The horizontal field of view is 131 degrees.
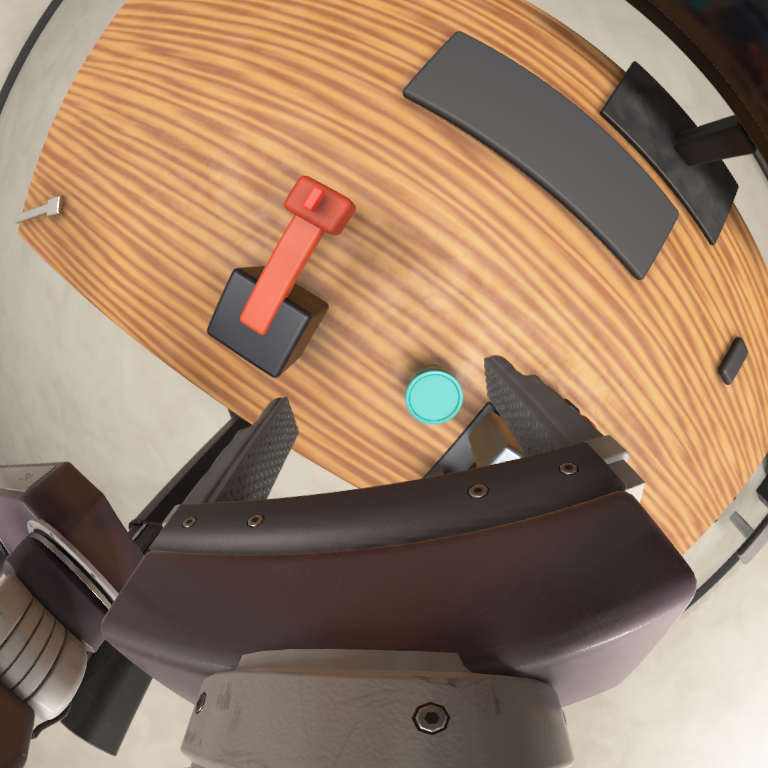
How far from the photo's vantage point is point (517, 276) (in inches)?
17.42

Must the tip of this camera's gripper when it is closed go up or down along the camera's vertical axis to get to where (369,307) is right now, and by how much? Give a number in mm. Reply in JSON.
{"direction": "up", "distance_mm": 117}

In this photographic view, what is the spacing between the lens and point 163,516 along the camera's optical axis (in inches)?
21.66

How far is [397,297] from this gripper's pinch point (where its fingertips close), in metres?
0.31

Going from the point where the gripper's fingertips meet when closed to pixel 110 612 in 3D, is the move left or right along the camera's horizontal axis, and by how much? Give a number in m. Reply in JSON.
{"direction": "left", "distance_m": 0.059}

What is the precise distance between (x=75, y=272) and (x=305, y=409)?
0.60 metres

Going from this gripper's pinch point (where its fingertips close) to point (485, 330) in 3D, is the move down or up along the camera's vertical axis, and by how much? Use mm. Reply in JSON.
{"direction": "up", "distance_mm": 86}

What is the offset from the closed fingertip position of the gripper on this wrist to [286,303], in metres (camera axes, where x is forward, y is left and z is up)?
(0.190, 0.116, 0.101)

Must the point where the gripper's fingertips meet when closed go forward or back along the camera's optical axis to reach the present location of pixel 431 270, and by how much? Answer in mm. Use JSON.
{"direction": "forward", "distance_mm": 264}

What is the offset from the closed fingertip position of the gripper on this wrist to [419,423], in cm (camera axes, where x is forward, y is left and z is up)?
(34.7, -5.5, -5.6)

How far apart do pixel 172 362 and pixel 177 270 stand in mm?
166

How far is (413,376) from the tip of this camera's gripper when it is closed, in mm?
305

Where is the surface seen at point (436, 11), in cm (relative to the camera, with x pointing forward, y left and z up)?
(29.0, -8.3, 58.8)

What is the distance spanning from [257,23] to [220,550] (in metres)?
0.71

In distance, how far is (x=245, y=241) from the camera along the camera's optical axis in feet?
1.47

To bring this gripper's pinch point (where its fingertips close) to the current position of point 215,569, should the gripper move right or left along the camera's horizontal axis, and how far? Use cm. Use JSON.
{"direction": "left", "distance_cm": 3.6}

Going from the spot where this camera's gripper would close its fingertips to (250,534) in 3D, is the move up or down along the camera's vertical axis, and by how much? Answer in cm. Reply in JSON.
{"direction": "down", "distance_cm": 2.6}

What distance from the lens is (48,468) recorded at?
0.22 meters

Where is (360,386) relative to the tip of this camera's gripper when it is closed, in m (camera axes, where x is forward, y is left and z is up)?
(0.332, 0.038, 0.003)

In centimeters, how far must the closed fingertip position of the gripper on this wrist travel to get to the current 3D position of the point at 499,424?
31.2
